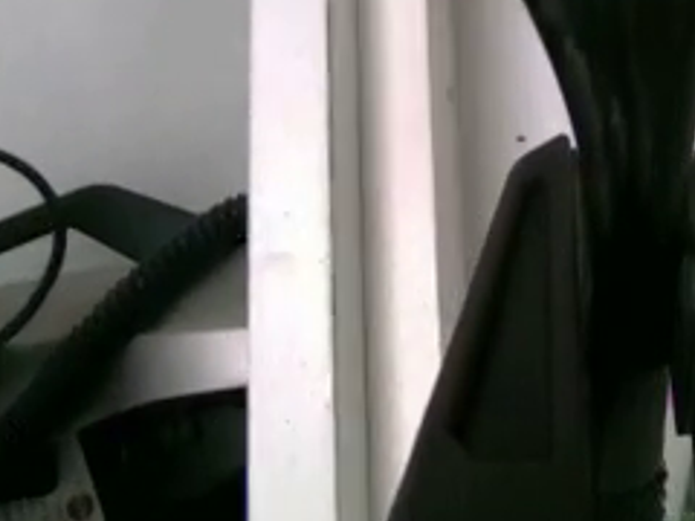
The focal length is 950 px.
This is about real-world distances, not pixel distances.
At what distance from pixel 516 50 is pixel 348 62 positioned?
0.536 feet

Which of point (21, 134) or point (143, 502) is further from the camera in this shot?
point (21, 134)

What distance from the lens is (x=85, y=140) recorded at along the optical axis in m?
0.837

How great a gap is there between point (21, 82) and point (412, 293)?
2.348 ft

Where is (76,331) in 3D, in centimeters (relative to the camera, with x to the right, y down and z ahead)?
(-13.5, 3.5, 52.9)

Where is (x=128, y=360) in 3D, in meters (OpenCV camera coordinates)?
(-0.111, 0.051, 0.537)

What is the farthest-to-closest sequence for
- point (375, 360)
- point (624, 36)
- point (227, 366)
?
point (227, 366)
point (375, 360)
point (624, 36)

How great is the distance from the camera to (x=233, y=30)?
832 millimetres

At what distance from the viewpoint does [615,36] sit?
3.53 inches

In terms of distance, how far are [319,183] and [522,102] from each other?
0.599ft

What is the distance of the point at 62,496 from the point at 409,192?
0.404m

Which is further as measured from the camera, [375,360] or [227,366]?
[227,366]

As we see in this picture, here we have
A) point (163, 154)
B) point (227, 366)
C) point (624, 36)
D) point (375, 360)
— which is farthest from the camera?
point (163, 154)

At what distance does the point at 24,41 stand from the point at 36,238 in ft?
1.123

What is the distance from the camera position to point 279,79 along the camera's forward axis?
21.5 cm

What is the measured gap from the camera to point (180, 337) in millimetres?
536

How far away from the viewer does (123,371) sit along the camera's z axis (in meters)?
0.536

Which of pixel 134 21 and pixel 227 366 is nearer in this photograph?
pixel 227 366

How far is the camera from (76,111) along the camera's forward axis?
84.5 centimetres

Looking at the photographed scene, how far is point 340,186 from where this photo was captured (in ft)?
0.706

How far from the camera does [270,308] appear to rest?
20.9 centimetres

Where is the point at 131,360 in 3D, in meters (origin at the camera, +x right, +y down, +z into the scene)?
(-0.109, 0.051, 0.537)
